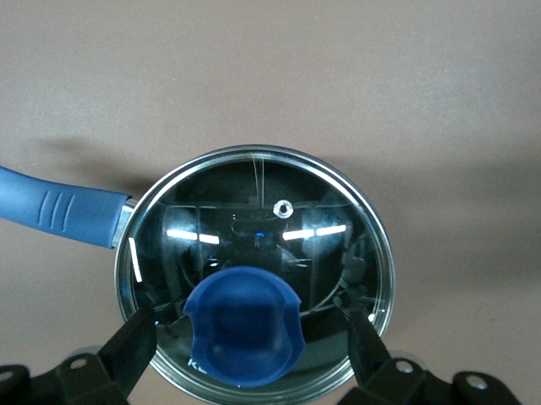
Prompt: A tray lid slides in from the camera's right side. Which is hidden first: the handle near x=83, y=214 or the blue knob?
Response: the blue knob

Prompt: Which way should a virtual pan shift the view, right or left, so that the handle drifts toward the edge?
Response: right

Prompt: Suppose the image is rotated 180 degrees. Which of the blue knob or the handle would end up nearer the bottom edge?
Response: the handle

